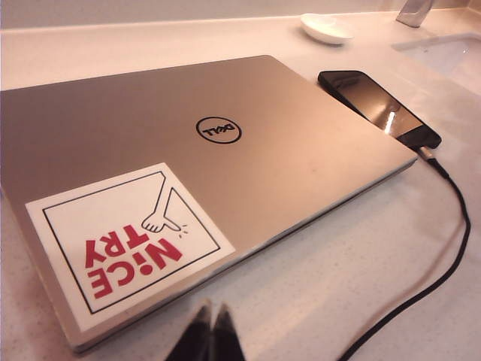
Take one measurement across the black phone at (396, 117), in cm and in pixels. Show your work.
Actual span ≈ 17.1 cm
Edges: (328, 70), (437, 146)
Span in pixels = √((437 − 328)² + (146 − 70)²) = 133 px
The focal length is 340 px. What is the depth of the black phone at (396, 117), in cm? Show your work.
Depth = focal length × actual span ÷ span in pixels = 340 × 17.1 ÷ 133 = 43.7 cm
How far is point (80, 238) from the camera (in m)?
0.19
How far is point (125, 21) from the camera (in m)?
0.47
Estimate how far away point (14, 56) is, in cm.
35.7
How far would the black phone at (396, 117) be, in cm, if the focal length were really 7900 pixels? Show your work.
Depth = focal length × actual span ÷ span in pixels = 7900 × 17.1 ÷ 133 = 1015.7 cm
